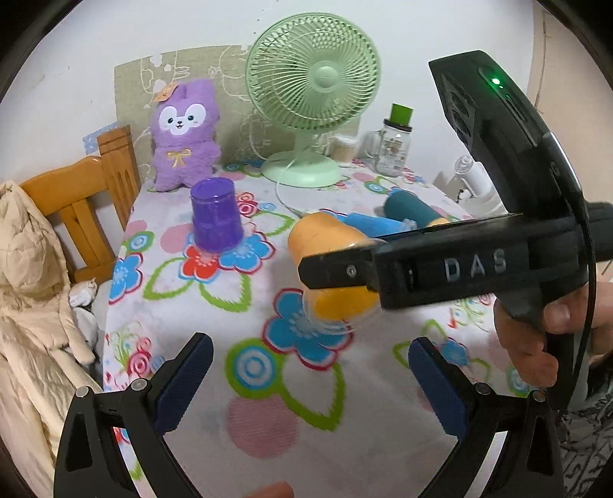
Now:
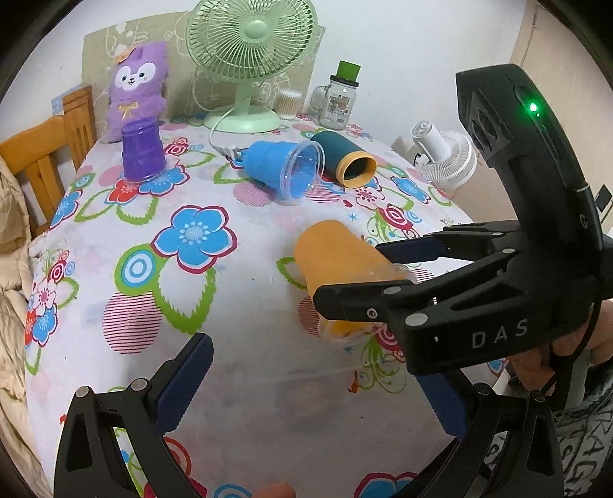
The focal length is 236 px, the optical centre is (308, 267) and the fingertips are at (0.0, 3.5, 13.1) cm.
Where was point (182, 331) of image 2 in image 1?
[322, 429]
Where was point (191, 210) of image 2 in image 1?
[293, 294]
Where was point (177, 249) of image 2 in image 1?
[293, 344]
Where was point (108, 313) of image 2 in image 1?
[232, 419]
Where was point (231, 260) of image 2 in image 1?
[354, 354]
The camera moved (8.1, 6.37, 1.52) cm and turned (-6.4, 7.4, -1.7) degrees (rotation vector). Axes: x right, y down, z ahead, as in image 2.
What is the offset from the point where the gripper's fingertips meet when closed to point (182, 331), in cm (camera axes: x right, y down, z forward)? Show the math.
Match in image 1: (322, 429)
Lens distortion: too large to triangulate
Estimated depth ≈ 15.4 cm
Right of the camera ≈ -9.5 cm
Down from the camera ≈ 4.8 cm
From the fingertips = (right, down, depth) - fingertips = (-9.5, 4.8, 15.4) - (0.0, 3.5, 13.1) = (-9.5, 1.3, 2.3) cm
Is that point where the fingertips would close? no
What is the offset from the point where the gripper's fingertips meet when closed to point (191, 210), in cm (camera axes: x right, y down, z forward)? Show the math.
Match in image 1: (293, 294)
Lens distortion: too large to triangulate
Estimated depth ≈ 23.3 cm
Right of the camera ≈ -13.0 cm
Down from the camera ≈ -6.3 cm
From the fingertips = (right, down, depth) - fingertips = (-13.0, -6.3, 23.3) - (0.0, 3.5, 13.1) = (-13.0, -9.8, 10.2) cm
Is that point where the fingertips would close? no
